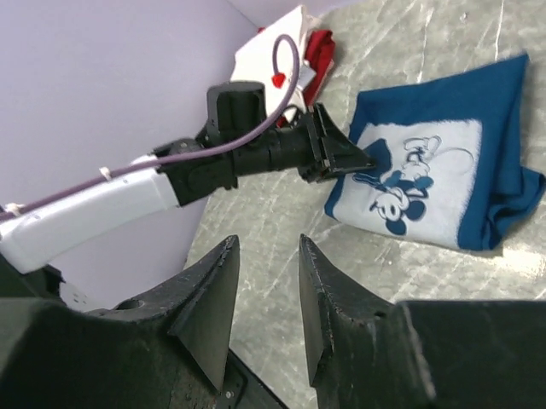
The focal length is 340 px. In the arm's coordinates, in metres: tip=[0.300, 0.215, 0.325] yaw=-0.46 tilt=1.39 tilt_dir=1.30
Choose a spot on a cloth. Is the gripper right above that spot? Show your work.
Cloth: at (448, 185)
Spot straight below the gripper: (493, 310)
Gap right in the picture: about -0.006 m
Gap up in the picture: about 0.136 m
Picture right, in the arm's axes = (cos(yaw), sin(yaw)) = (cos(-0.46), sin(-0.46)) = (0.896, -0.444)
Picture up, in the arm's axes = (-sin(yaw), cos(yaw)) = (0.444, 0.896)
Move = gap right * picture right + gap up * picture up = -0.006 * (0.896, -0.444) + 0.136 * (0.444, 0.896) = (0.055, 0.125) m
Goal = tip + move = (0.300, 0.215) + (0.055, 0.125) = (0.355, 0.340) m
Length of the move = sqrt(0.055^2 + 0.125^2) = 0.137 m
Lined up (within 0.02 m)? 0.137 >= 0.02, so no
